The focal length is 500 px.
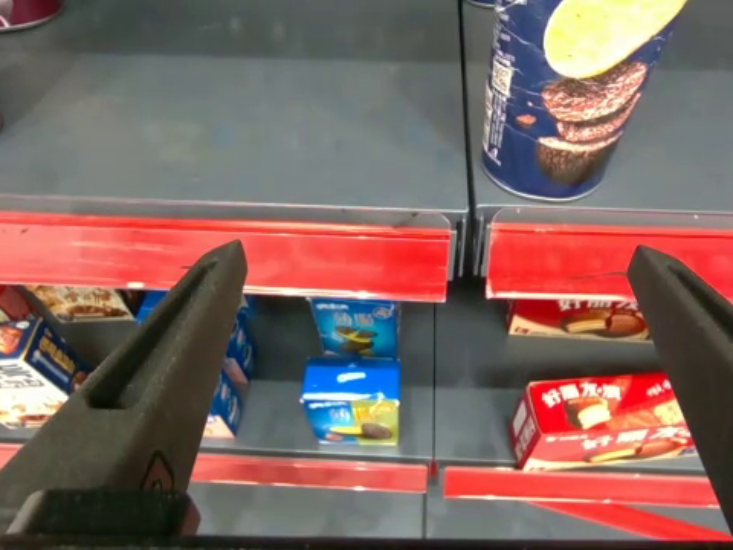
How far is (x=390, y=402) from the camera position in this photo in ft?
1.918

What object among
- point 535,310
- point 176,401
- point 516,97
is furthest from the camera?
point 535,310

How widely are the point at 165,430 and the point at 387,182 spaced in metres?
0.218

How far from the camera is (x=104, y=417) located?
7.7cm

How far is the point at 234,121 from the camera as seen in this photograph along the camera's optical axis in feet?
1.064

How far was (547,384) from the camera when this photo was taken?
1.922 ft

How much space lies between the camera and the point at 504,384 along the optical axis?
0.735 m

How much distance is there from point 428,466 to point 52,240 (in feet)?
1.829

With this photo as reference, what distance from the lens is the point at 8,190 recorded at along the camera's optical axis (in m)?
0.295

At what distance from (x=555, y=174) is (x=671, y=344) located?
16.7cm

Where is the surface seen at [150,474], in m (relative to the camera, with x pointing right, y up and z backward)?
(-0.033, -0.031, -0.079)

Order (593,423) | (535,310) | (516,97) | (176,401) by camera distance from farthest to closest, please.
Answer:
1. (535,310)
2. (593,423)
3. (516,97)
4. (176,401)

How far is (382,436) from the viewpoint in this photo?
0.669 metres

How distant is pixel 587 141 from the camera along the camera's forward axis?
0.771 ft

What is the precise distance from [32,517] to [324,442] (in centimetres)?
67.0

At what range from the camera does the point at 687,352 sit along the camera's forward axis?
0.096m

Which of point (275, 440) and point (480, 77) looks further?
point (275, 440)

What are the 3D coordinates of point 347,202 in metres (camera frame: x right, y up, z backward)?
(-0.010, 0.039, -0.275)

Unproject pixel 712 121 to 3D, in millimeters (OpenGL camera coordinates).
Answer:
(219, 97, -297)

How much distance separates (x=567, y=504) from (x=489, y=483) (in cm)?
11.7

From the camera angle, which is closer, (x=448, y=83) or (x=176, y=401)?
(x=176, y=401)

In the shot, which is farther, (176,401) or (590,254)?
(590,254)

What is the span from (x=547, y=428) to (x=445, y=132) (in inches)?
15.87
